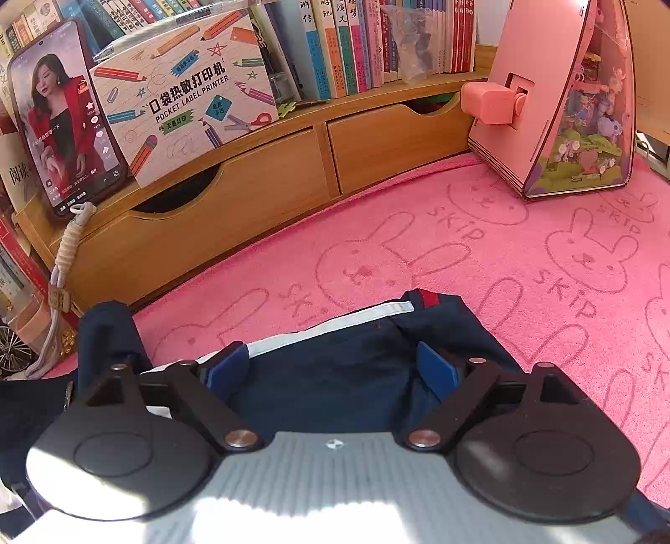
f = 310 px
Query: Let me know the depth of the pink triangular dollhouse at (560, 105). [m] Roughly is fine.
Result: around 0.17 metres
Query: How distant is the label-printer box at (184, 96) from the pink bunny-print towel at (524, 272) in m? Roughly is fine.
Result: around 0.26 metres
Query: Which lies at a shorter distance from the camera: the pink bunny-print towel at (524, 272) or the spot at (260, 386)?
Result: the spot at (260, 386)
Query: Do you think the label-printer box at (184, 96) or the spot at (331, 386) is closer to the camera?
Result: the spot at (331, 386)
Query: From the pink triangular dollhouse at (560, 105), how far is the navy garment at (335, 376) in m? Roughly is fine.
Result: around 0.25 metres
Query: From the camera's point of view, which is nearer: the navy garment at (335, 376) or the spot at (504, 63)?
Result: the navy garment at (335, 376)
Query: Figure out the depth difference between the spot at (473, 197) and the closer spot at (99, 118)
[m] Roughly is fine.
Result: around 0.09 metres
